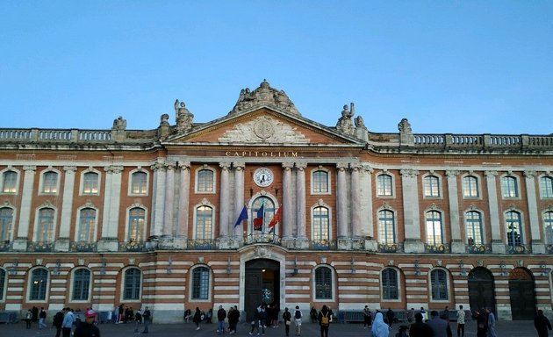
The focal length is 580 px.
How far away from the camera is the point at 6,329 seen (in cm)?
3641

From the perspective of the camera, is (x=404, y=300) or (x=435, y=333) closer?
(x=435, y=333)

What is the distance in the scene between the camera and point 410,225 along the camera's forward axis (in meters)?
44.8

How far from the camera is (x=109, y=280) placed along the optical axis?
141ft

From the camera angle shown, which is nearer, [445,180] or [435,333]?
[435,333]

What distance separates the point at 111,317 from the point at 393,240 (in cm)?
2182

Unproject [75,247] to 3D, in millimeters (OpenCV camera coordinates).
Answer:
(-15139, 5904, 43625)

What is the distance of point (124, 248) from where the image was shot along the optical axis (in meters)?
43.6

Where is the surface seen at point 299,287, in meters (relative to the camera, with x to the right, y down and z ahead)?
(1.67, 8.52, 41.56)

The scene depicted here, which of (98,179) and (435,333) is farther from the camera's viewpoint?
(98,179)

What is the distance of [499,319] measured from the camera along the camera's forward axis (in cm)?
4347

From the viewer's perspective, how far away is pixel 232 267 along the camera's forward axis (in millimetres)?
41656

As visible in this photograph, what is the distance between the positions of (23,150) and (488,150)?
3644 cm

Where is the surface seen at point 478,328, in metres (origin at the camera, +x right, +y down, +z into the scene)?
(8.14, 6.44, 23.34)

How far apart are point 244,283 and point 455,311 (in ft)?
52.0

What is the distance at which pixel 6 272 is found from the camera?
141ft

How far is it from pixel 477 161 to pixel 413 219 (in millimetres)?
7135

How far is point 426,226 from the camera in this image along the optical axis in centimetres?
4534

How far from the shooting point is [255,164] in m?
44.1

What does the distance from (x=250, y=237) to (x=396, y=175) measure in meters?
12.7

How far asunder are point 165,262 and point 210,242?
3.48 m
